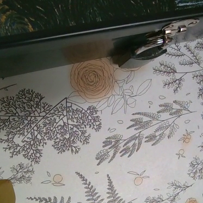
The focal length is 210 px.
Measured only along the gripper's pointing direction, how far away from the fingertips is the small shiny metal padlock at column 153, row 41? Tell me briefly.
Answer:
0.073 metres or so.
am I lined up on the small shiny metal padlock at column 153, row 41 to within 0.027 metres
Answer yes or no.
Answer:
No.
